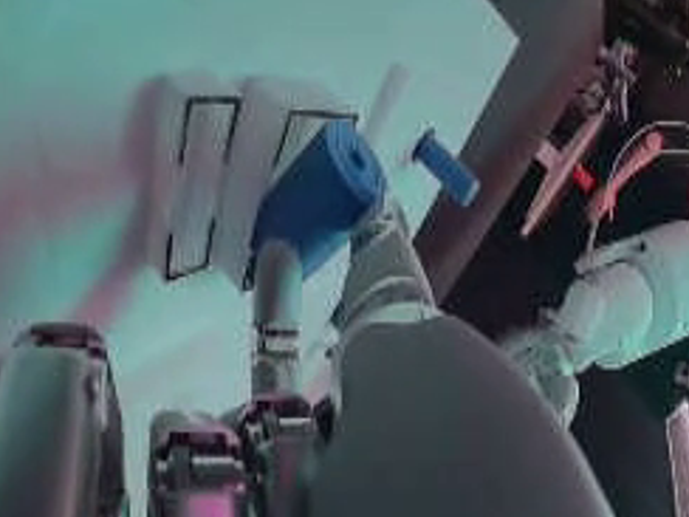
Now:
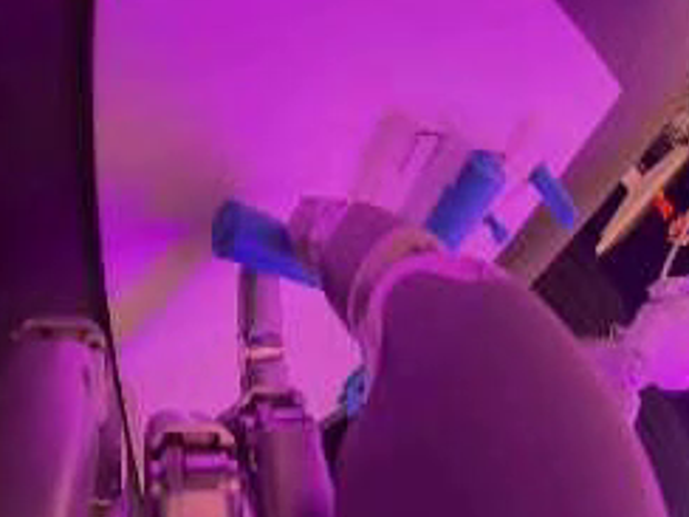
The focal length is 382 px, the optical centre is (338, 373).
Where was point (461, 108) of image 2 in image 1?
[281, 66]
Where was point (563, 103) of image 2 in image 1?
[443, 55]
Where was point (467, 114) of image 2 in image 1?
[293, 73]
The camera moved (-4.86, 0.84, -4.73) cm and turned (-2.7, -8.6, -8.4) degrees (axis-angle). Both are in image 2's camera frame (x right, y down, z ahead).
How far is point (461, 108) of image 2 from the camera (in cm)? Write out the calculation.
Same point in image 1: (281, 66)
Lens distortion: too large to triangulate
Depth ≈ 16.2 cm
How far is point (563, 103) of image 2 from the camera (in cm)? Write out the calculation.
Same point in image 1: (443, 55)
Lens distortion: too large to triangulate
Depth ≈ 21.3 cm
